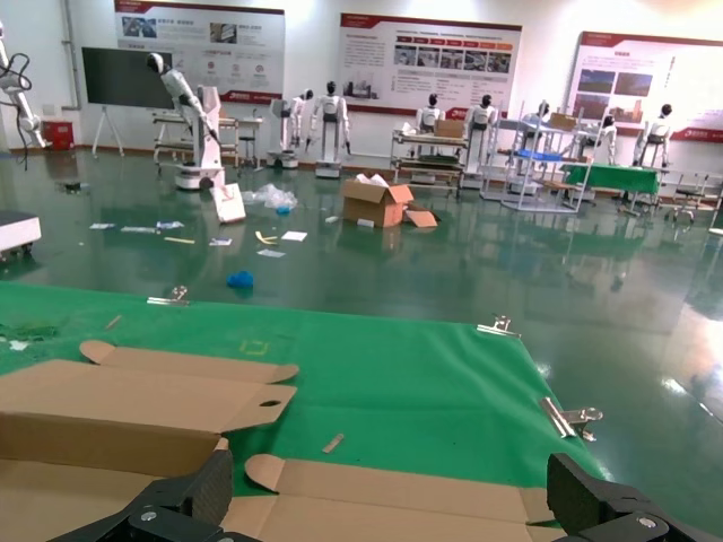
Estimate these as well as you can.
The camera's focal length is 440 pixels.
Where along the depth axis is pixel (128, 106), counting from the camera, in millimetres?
6376 millimetres
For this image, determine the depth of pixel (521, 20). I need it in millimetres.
5729 millimetres
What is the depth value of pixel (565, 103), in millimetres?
5969 millimetres
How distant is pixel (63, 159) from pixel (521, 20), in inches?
255.7 inches
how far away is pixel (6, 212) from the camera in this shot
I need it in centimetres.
282.9 centimetres
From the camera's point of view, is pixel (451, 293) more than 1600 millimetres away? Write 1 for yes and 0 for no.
1
